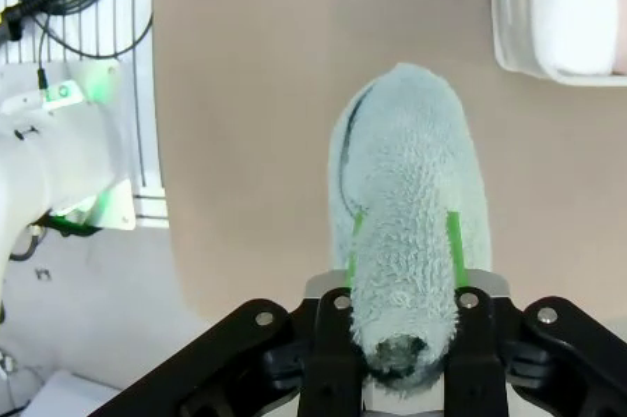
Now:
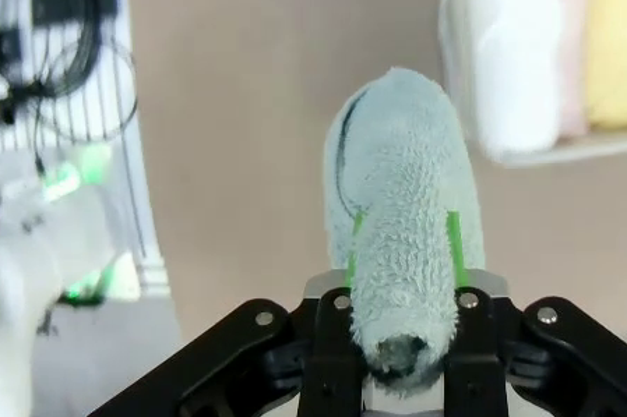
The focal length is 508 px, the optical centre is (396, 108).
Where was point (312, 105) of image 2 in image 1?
[341, 20]
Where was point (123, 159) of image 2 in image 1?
[132, 78]
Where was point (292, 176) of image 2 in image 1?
[312, 97]
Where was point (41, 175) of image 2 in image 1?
[42, 89]
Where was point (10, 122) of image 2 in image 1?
[17, 34]
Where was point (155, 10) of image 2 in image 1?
out of view
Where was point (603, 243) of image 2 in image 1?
out of view
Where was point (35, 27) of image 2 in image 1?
out of view
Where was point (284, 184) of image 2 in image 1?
[302, 105]
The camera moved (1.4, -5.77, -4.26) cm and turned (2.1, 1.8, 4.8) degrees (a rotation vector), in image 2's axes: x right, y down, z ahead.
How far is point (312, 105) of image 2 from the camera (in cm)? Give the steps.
Same point in image 1: (341, 20)
Lens distortion: small
Without the rotation = (341, 20) rotated by (-2.1, -1.8, -4.8) degrees = (319, 44)
Shift in y = 44 - 105 = -61 px
Pixels from centre = 44 - 108 = -64 px
Depth = (focal length · move down - pixels from centre · move ahead) / shift = (508 · (-5.77) - (-64) · (-4.26)) / (-61) = (-2931.16 - 272.64) / (-61) = -3203.8 / (-61) = 52.5 cm
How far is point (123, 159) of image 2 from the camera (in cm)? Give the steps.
Same point in image 1: (132, 78)
Lens distortion: too large to triangulate
Depth ≈ 65.5 cm
